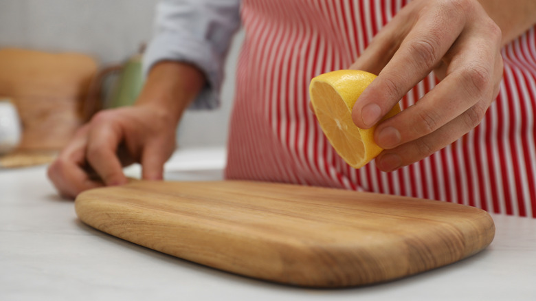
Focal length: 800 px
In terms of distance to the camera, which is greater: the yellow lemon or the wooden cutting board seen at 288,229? yellow lemon
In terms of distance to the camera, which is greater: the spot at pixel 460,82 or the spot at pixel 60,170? spot at pixel 60,170
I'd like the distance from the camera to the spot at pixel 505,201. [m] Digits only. 0.632
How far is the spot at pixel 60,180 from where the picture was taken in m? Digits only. 0.714
